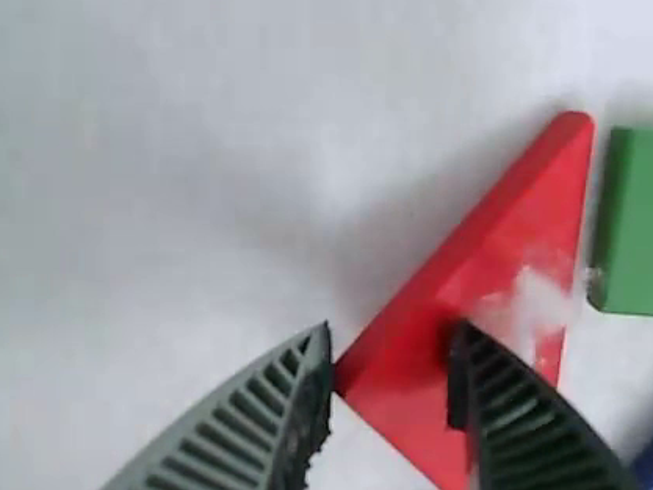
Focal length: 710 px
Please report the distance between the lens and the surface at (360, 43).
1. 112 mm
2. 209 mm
1
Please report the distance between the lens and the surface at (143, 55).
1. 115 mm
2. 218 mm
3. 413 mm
1
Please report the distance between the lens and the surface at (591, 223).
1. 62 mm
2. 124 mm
2
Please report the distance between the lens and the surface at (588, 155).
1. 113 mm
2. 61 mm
1
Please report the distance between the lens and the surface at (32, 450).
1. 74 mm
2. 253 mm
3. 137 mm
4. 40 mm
3
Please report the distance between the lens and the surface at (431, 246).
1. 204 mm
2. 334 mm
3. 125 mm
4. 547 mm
3
